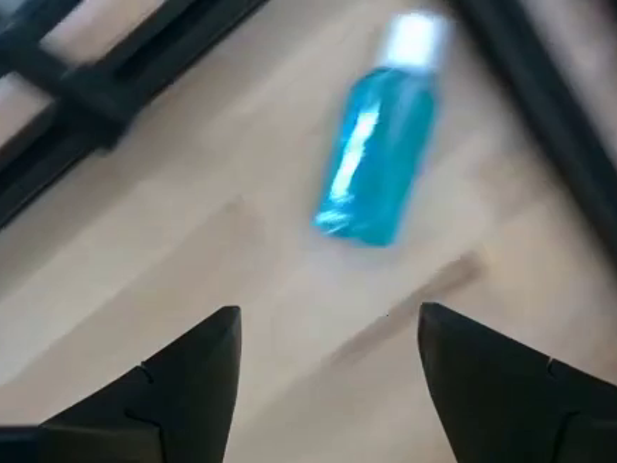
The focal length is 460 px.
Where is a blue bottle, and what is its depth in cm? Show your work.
Location: (393, 100)
Edge pixels: (345, 114), (428, 137)
Size in pixels = sqrt((428 - 345)**2 + (137 - 114)**2) = 86 px
Actual size ~ 3.6 cm
Distance from the camera = focal length * actual size / size in pixels = 460 * 3.6 / 86 = 19.3 cm
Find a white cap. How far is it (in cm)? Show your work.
Location: (415, 44)
Edge pixels: (389, 34), (444, 51)
Size in pixels = sqrt((444 - 389)**2 + (51 - 34)**2) = 58 px
Actual size ~ 2.3 cm
Distance from the camera = focal length * actual size / size in pixels = 460 * 2.3 / 58 = 18.2 cm
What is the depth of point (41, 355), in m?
0.217
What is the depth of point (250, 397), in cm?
22.7
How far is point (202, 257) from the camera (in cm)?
20.9
